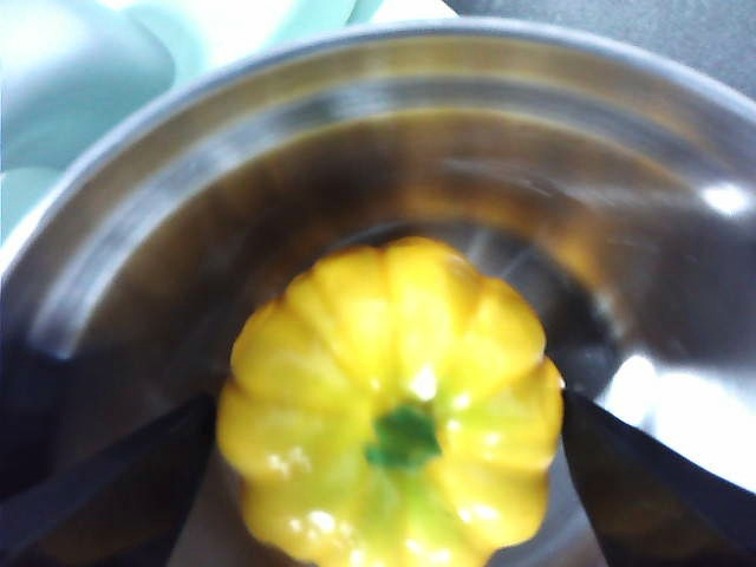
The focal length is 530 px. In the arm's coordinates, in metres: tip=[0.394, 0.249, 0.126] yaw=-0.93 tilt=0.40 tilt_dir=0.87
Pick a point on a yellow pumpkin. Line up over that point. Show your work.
Yellow pumpkin: pixel (390, 354)
Where the gripper would land: (391, 409)
Gap right in the image ≈ 0.002 m
Gap up in the image ≈ 0.016 m
Image right, in the arm's axes = (cos(yaw), sin(yaw)) = (cos(-0.93), sin(-0.93)) = (0.598, -0.802)
Image up, in the arm's axes = (-sin(yaw), cos(yaw)) = (0.802, 0.598)
Move = gap right · image right + gap up · image up = 0.002 · (0.598, -0.802) + 0.016 · (0.802, 0.598) = (0.014, 0.008) m
Goal = tip + move = (0.394, 0.249) + (0.014, 0.008) = (0.408, 0.257) m
Distance to move = √(0.014² + 0.008²) = 0.016 m
Lined up to begin with (within 0.02 m)? 0.016 < 0.02, so yes
